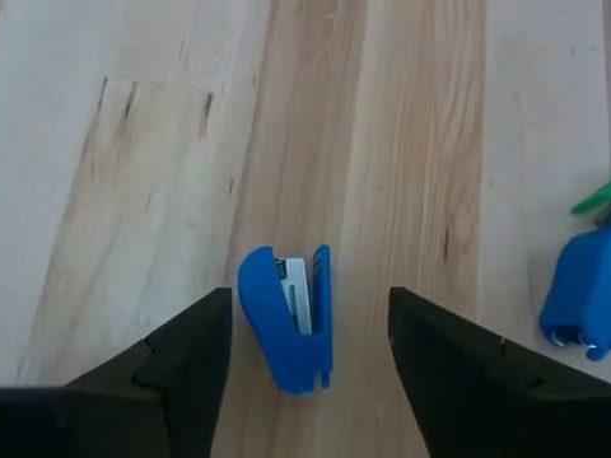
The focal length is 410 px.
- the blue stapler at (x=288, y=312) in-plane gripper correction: 7 millimeters left / 1 millimeter down.
